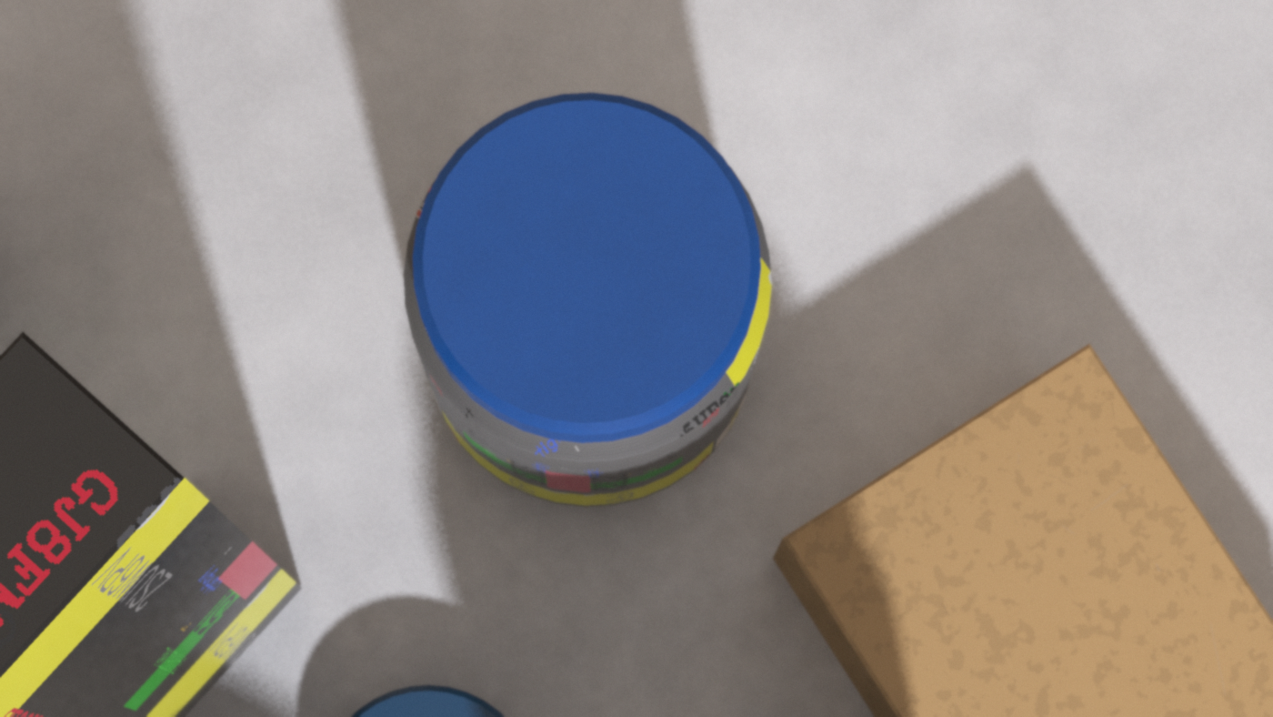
Q1. If you measured from the camera, would the surface at (937, 279) or the surface at (606, 131) be closer?
A1. The surface at (606, 131) is in front.

Q2. Say how far the jar seen at (587, 297) is from the surface at (606, 131). Answer in millimeters.
A2. Around 32 mm.

Q3. Which is at less depth: the surface at (14, 101) or the jar seen at (587, 297)?
A3. The jar seen at (587, 297) is closest.

